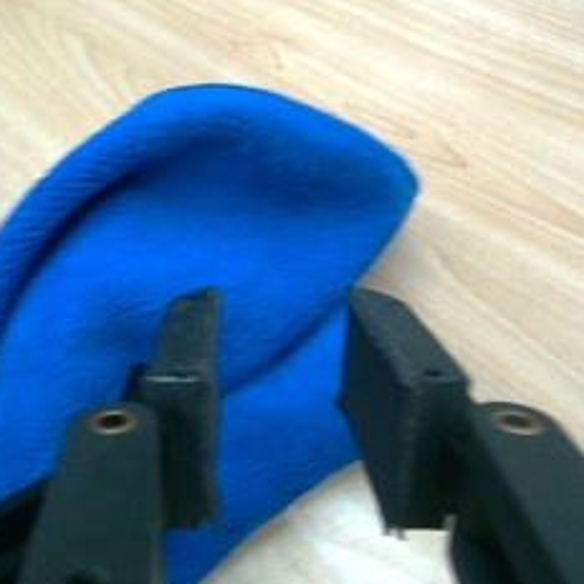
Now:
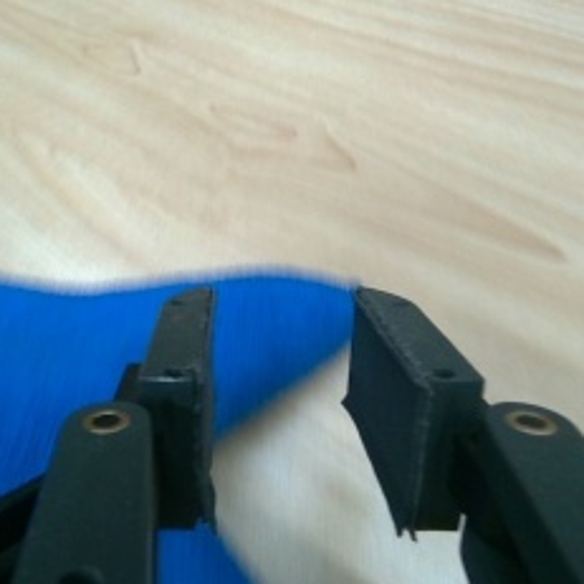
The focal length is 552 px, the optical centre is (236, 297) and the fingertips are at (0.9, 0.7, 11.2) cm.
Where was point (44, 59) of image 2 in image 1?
[199, 46]
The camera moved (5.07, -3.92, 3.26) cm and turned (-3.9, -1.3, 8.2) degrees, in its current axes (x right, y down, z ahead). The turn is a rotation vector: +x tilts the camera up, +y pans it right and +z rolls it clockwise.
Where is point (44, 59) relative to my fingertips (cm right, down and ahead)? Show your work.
Same point in image 1: (199, 46)
Lens distortion: small
With the camera's turn undone = (199, 46) rotated by (3.9, 1.3, -8.2) degrees = (171, 7)
Disparity in x = 171 - 44 = 127 px
Pixels from centre = 171 - 236 = -65 px
Depth = (focal length * move right - pixels from centre * move ahead) / disparity = (552 * 5.07 - (-65) * 3.26) / 127 = (2798.64 - (-211.9)) / 127 = 3010.54 / 127 = 23.7 cm
Right of the camera = (x - centre x) * depth / focal length = (44 - 236) * 23.7 / 552 = -8.2 cm
Down from the camera = (y - centre y) * depth / focal length = (59 - 297) * 23.7 / 552 = -10.2 cm
Offset = (right, down, depth) - fingertips = (-8.2, -10.2, 23.7) - (0.9, 0.7, 11.2) = (-9.1, -10.9, 12.5) cm
Is that point where the fingertips would close? no
